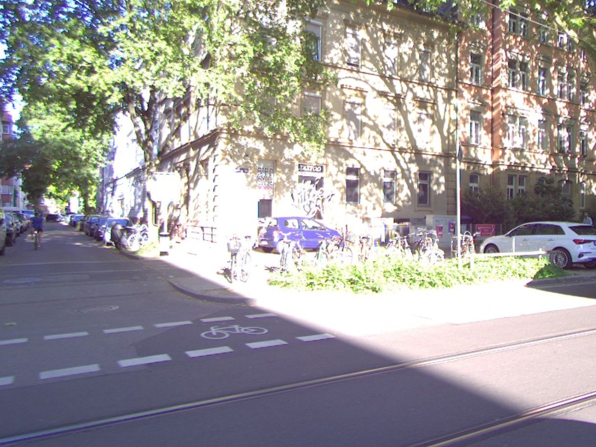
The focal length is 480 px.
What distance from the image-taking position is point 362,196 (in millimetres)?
25007

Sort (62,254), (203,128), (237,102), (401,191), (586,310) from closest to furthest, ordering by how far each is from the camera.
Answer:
(586,310)
(237,102)
(62,254)
(203,128)
(401,191)

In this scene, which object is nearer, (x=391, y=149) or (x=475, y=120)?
(x=391, y=149)

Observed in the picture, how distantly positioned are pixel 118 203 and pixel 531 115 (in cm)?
4050

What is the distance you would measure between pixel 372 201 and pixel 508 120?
597 inches

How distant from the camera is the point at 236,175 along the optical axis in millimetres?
21859

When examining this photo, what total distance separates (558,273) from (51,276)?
12968mm

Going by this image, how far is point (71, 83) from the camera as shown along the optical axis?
13.0 metres

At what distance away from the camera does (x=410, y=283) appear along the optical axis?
34.5 feet

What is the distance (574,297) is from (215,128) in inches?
632

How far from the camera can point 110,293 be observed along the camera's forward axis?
10645 millimetres

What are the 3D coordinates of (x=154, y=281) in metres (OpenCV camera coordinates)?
(-3.44, 1.33, 11.92)

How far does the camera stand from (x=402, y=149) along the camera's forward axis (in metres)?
26.2

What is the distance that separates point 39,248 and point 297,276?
16222 millimetres

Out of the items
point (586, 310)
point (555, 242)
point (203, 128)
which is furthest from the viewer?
point (203, 128)

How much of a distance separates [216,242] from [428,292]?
42.5 ft

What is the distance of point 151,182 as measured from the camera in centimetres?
1744

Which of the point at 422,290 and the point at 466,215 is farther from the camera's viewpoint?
the point at 466,215

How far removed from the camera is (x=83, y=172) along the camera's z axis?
44.7 metres

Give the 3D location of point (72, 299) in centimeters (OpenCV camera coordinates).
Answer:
(-448, 146, 1000)

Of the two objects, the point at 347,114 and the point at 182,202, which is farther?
the point at 182,202

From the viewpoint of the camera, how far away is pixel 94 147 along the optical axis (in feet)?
146

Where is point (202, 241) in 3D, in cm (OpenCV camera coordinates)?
(-441, 80, 2293)
